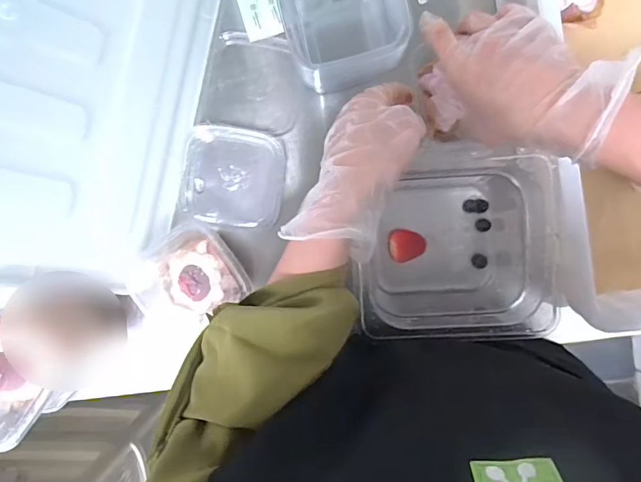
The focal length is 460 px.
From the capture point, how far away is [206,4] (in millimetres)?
457

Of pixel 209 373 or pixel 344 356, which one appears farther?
pixel 344 356

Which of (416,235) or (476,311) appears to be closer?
(476,311)

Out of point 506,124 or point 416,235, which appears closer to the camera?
point 506,124

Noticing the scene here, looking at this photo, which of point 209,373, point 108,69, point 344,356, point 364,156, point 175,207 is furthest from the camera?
point 175,207

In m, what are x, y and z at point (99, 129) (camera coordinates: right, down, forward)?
(-0.201, -0.101, 0.415)

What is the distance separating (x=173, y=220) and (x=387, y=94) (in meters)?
0.25

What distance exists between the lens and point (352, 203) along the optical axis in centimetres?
29.7

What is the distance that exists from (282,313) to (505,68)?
9.06 inches

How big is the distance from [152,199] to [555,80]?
1.192 feet

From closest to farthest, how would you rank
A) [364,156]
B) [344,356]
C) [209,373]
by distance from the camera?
[209,373] → [364,156] → [344,356]

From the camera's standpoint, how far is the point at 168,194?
1.531ft

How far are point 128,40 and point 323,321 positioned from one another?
0.32 metres

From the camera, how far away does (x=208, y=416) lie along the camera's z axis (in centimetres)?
26.9

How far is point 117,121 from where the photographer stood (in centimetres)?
42.6

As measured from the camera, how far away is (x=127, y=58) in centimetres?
42.2

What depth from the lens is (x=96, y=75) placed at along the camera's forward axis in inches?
16.03

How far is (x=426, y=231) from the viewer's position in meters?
0.49

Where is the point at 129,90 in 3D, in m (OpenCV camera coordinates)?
(-0.179, -0.141, 0.429)

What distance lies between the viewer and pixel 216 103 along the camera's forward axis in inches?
18.91

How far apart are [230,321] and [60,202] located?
23.4 centimetres

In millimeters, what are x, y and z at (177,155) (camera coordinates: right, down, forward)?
(-147, -88, 467)

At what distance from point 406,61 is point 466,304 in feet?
0.75
